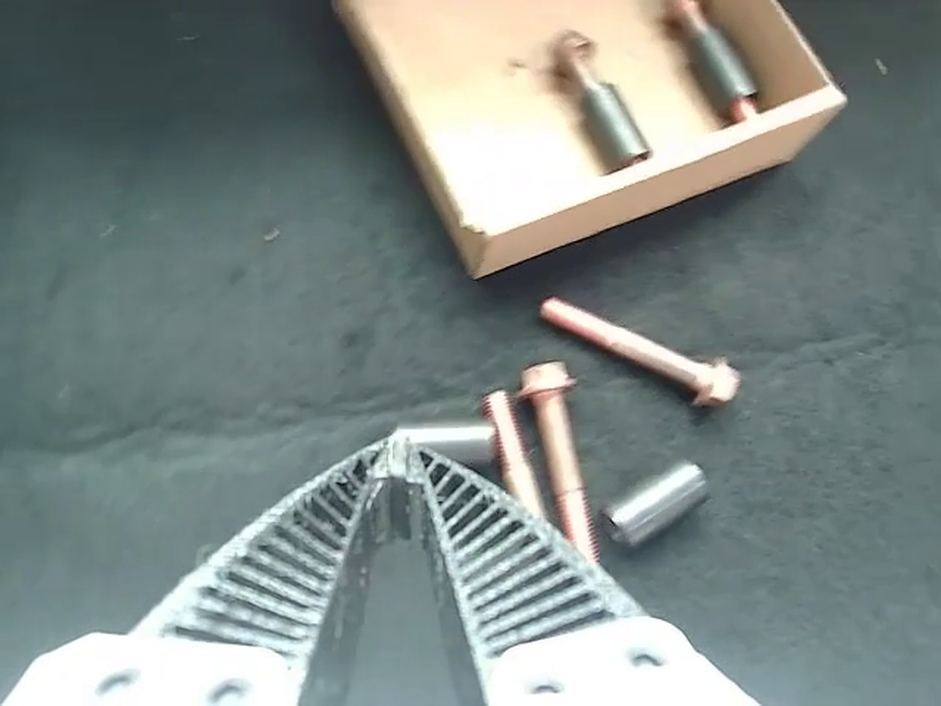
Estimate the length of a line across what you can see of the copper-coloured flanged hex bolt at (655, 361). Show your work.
Real span: about 6.5 cm
Edge pixels: (559, 327), (736, 391)
Span in pixels = sqrt((736 - 559)^2 + (391 - 327)^2) = 188 px
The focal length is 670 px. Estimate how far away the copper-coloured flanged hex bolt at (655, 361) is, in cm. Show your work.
Distance = focal length * real span / span in pixels = 670 * 6.5 / 188 = 23.2 cm
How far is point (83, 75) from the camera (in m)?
0.26
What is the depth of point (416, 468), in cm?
12.7
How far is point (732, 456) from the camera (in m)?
0.24
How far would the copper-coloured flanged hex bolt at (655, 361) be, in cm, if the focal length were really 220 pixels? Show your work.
Distance = focal length * real span / span in pixels = 220 * 6.5 / 188 = 7.6 cm
